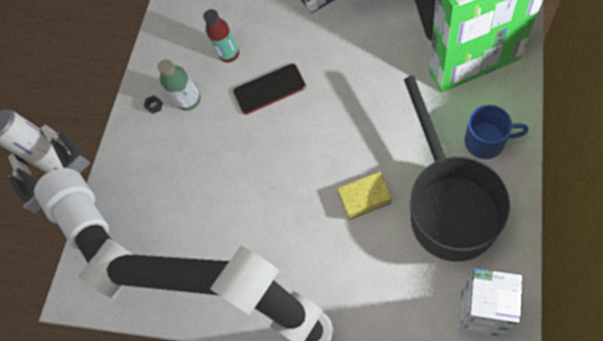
> Tell me how far it is between the sponge near 365,195 and the bottle near 220,36. Roughly is fine. Write numbers in words.
Four hundred thirty-seven millimetres
> Tell me how far it is between the box near 490,303 and the spot at 247,111. Roughly is fine. Write numbers in words.
Six hundred twenty-seven millimetres
> Tell me how far it is between the spot at 520,133 and the spot at 322,3. Roughly is fine. Write numbers in words.
Five hundred twenty-one millimetres
> Tell me how far it is between the spot at 38,117 and the spot at 196,106. Roughly is fine. Write numbers in words.
One thousand one hundred fifty-six millimetres
> Tell me how far it is between the spot at 483,154 and the spot at 561,35. Roughly is fine. Write numbers in words.
Six hundred ninety-four millimetres
